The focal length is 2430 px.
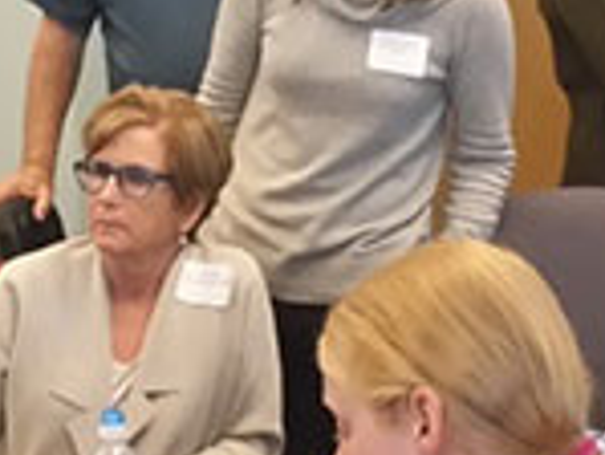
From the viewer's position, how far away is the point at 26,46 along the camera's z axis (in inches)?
237

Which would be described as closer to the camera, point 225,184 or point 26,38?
point 225,184

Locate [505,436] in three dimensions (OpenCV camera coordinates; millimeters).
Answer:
(161, 167, 1964)

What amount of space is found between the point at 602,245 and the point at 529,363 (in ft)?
6.21

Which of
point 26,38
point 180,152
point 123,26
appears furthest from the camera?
point 26,38

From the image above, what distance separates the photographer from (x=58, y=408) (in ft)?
10.9

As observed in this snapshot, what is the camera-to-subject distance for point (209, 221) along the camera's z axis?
3.81m

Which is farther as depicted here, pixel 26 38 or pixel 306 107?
pixel 26 38

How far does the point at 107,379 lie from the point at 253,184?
0.54m

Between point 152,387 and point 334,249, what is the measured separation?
48 cm

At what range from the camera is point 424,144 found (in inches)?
146

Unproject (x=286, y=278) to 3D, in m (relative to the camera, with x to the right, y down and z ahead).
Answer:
(-0.03, 0.08, 3.73)

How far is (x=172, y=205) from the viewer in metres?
3.34

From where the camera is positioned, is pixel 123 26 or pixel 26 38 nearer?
pixel 123 26

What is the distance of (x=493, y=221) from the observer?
378 cm

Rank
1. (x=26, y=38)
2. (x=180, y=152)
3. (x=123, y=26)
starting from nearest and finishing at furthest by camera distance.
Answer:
1. (x=180, y=152)
2. (x=123, y=26)
3. (x=26, y=38)

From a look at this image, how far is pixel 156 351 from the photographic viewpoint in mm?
3331

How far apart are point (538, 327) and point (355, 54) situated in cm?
167

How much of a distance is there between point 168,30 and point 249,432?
1035 millimetres

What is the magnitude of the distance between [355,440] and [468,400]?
12 cm

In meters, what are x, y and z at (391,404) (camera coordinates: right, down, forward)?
(0.07, 0.14, 2.00)

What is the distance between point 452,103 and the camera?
146 inches

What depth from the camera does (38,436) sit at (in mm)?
3322
